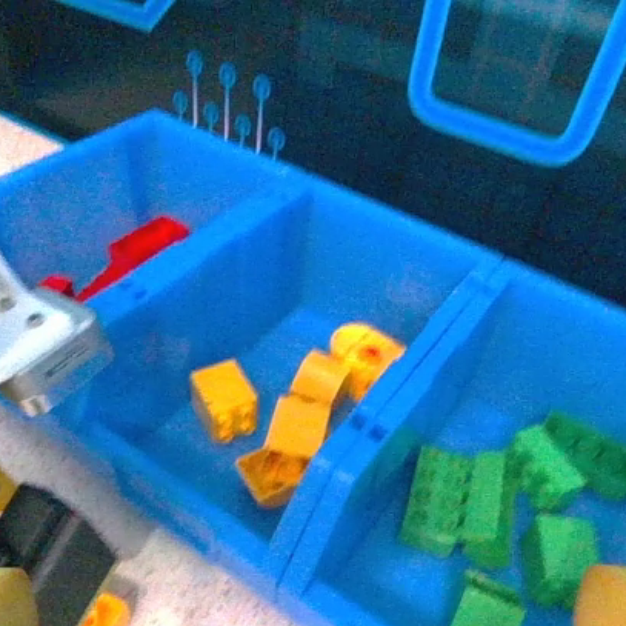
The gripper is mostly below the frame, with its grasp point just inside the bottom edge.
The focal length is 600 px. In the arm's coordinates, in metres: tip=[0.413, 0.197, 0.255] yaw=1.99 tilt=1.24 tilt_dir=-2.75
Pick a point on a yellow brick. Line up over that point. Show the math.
Yellow brick: pixel (299, 426)
Going straight down, the gripper lands: below the image
Gap right in the image: about 0.014 m
Gap up in the image: about 0.181 m
Image right, in the arm's axes = (cos(yaw), sin(yaw)) = (cos(1.99), sin(1.99)) = (-0.407, 0.913)
Image up, in the arm's axes = (-sin(yaw), cos(yaw)) = (-0.913, -0.407)
Move = gap right * image right + gap up * image up = 0.014 * (-0.407, 0.913) + 0.181 * (-0.913, -0.407) = (-0.171, -0.061) m
New position = tip + move = (0.413, 0.197) + (-0.171, -0.061) = (0.242, 0.136) m
Distance to move = sqrt((-0.171)^2 + (-0.061)^2) = 0.182 m
Lined up already (within 0.02 m)? 0.182 >= 0.02, so no
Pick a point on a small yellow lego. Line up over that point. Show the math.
Small yellow lego: pixel (223, 396)
Going straight down, the gripper lands: below the image
Gap right in the image: about -0.033 m
Gap up in the image: about 0.221 m
Image right, in the arm's axes = (cos(yaw), sin(yaw)) = (cos(1.99), sin(1.99)) = (-0.407, 0.913)
Image up, in the arm's axes = (-sin(yaw), cos(yaw)) = (-0.913, -0.407)
Move = gap right * image right + gap up * image up = -0.033 * (-0.407, 0.913) + 0.221 * (-0.913, -0.407) = (-0.188, -0.120) m
New position = tip + move = (0.413, 0.197) + (-0.188, -0.120) = (0.225, 0.077) m
Distance to move = sqrt((-0.188)^2 + (-0.120)^2) = 0.223 m
Lined up already (within 0.02 m)? 0.223 >= 0.02, so no
